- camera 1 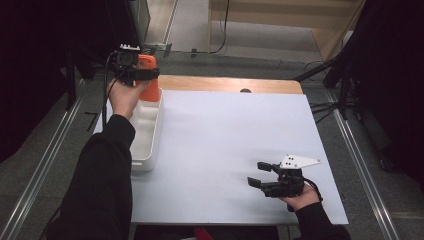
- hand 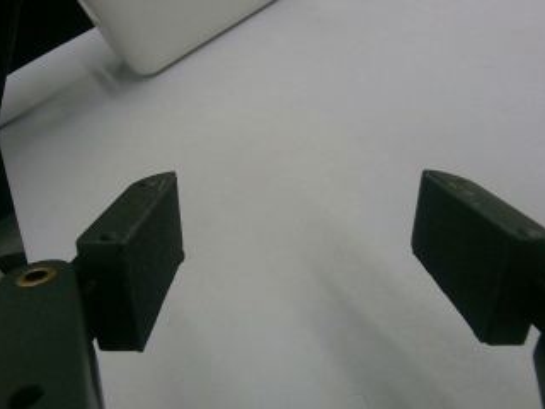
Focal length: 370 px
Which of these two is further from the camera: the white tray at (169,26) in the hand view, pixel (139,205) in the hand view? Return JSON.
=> {"value": "white tray at (169,26) in the hand view"}
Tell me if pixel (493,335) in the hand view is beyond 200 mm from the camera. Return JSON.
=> {"value": false}
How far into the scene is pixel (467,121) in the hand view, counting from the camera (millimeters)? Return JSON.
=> {"value_mm": 207}
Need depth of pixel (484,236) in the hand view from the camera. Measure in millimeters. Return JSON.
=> {"value_mm": 78}
